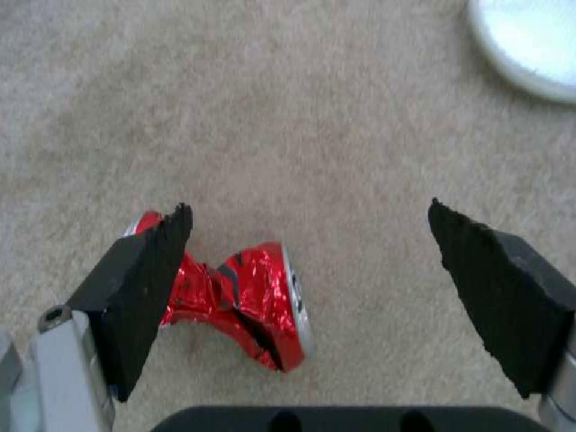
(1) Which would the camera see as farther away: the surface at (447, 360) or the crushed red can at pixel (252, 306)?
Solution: The farther one is the surface at (447, 360).
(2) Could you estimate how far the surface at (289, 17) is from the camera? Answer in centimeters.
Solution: Approximately 26.8 centimeters.
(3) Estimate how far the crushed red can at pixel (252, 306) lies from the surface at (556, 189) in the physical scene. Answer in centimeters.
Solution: About 22.6 centimeters, straight-line.
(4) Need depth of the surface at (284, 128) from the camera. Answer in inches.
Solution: Roughly 9.2 inches.
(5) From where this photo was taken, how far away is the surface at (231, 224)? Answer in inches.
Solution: The surface at (231, 224) sits about 8.4 inches away.
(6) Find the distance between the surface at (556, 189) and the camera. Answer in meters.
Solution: Around 0.209 meters.
